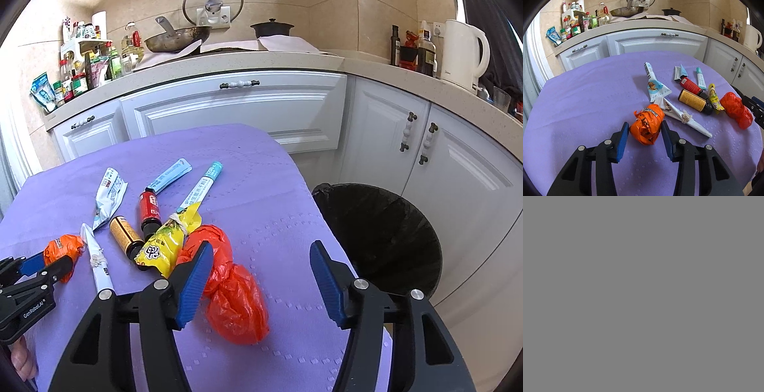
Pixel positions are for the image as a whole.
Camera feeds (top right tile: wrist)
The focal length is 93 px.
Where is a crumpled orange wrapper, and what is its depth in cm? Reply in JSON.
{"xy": [647, 124], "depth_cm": 10.1}
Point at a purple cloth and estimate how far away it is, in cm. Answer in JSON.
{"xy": [583, 98], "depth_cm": 18.9}
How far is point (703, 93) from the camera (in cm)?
15.8
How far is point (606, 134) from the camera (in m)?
0.13
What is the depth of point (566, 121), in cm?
14.3
